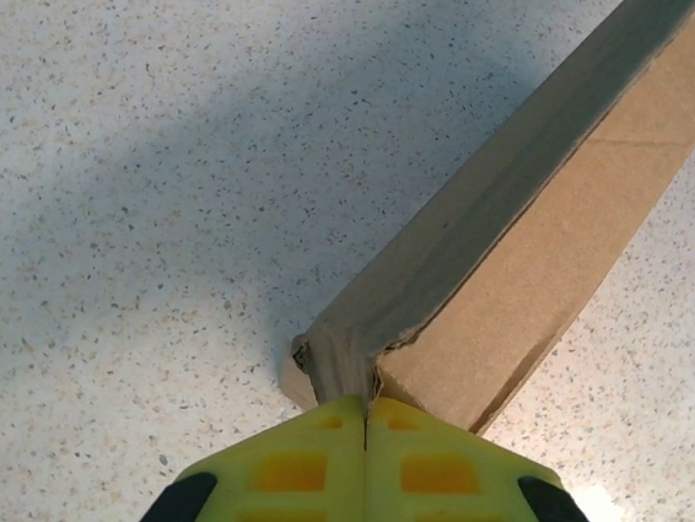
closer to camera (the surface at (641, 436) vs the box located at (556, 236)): The box located at (556, 236)
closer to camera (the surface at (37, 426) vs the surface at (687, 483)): The surface at (37, 426)
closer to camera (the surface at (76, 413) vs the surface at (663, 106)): The surface at (663, 106)
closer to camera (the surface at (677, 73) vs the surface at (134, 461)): The surface at (677, 73)
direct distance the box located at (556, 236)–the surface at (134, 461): 23.0 centimetres
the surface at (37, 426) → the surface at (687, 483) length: 36.5 centimetres
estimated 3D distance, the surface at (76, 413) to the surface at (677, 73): 30.2 centimetres
